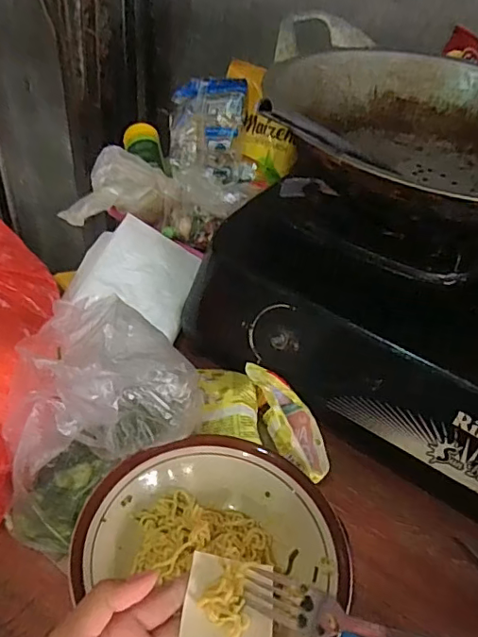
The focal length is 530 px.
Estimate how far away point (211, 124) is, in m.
0.62
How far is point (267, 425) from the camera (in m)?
0.43
